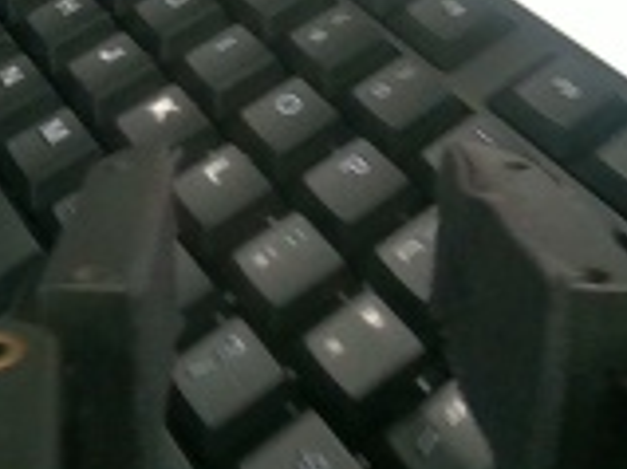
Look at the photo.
dist the point at (609, 163) to the point at (341, 262) (inches)? Use a full sentence. From the point at (609, 163) to the point at (341, 262) it is 2 in.
dist the point at (61, 120) to the point at (88, 41) (inches)? Use a full sentence. From the point at (61, 120) to the point at (88, 41) it is 1 in.
Which is the more distant of the point at (502, 195) and the point at (88, 41)? Use a full sentence. Of the point at (502, 195) and the point at (88, 41), the one farther from the camera is the point at (88, 41).
Tell me the distance between the camera and the point at (605, 305). Answer in inches. Use a full sentence. In camera coordinates, the point at (605, 305) has a depth of 3 in.
Checking: how far is the point at (341, 262) from my camera right now (inches)? Tell me briefly. The depth at the point at (341, 262) is 5 in.
Range to the point at (514, 411) (inches)? Use a full sentence. The point at (514, 411) has a depth from the camera of 3 in.
11 in — is the point at (609, 163) closer than that to the camera? Yep.
